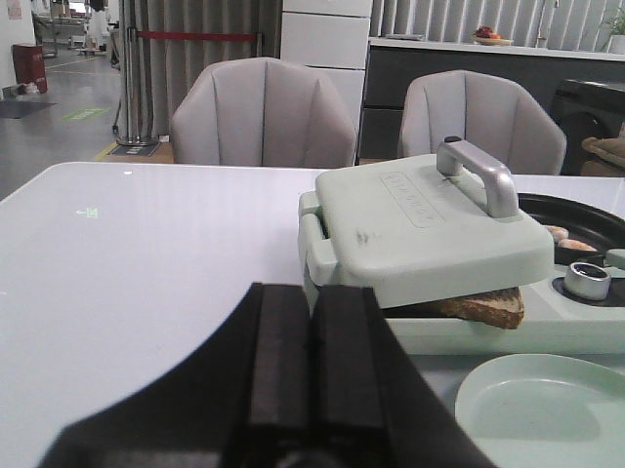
### What's the spatial distance between pixel (467, 290) and pixel (244, 75), in m? Reply in plain English.
The estimated distance from pixel (244, 75) to pixel (467, 290) is 1.105 metres.

### Depth of pixel (562, 286) from the viewer, in m? Reply in plain English.
The distance from the camera to pixel (562, 286) comes out to 0.423 metres.

### Which of pixel (595, 448) and pixel (244, 75) is at the greater distance from the camera? Reply in plain English.
Between pixel (595, 448) and pixel (244, 75), the one lying at greater depth is pixel (244, 75).

### what depth is pixel (406, 243) at
Use m. Reply in plain English.
Looking through the camera, pixel (406, 243) is about 0.381 metres away.

### how far away is pixel (467, 290) from the camera in this shot
Use m. Reply in plain English.
Along the camera's viewing axis, pixel (467, 290) is 0.359 metres out.

### pixel (417, 269) vs pixel (414, 125), which is further away
Reply in plain English.
Of the two, pixel (417, 269) and pixel (414, 125), the farther is pixel (414, 125).

